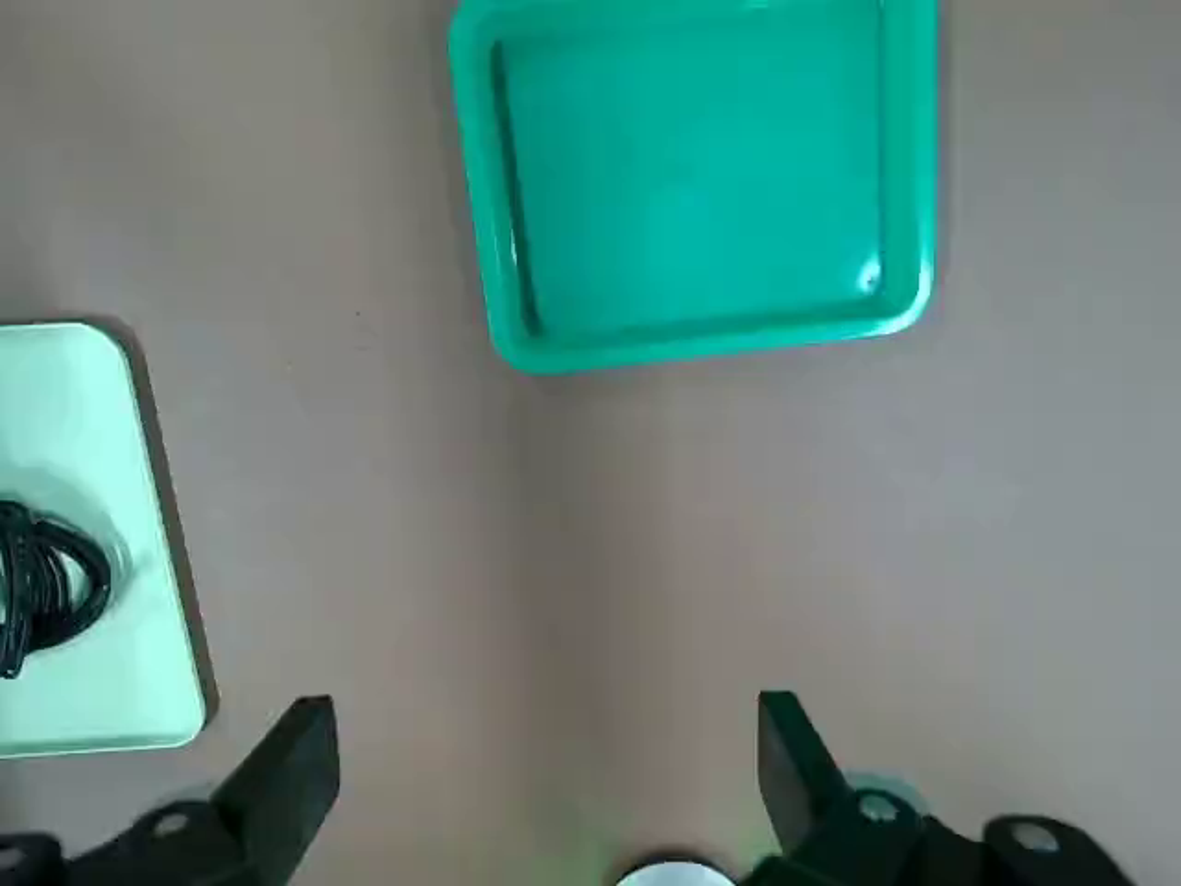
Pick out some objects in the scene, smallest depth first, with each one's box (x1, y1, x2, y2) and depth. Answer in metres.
1. green plastic tray: [450, 0, 937, 373]; 0.532 m
2. light green tray: [0, 323, 205, 757]; 0.571 m
3. coiled black cable: [0, 500, 111, 679]; 0.585 m

